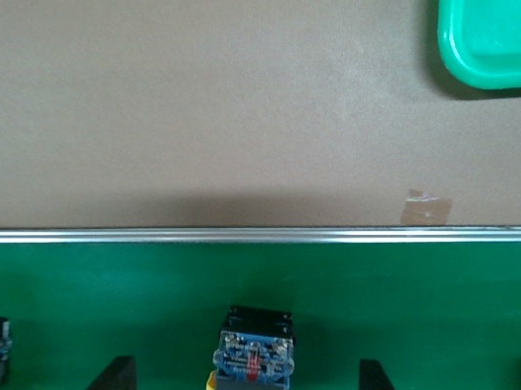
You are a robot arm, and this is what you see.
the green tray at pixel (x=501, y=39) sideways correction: right: 0.15 m
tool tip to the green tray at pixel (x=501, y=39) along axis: 0.08 m
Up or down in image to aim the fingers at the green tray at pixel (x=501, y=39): up
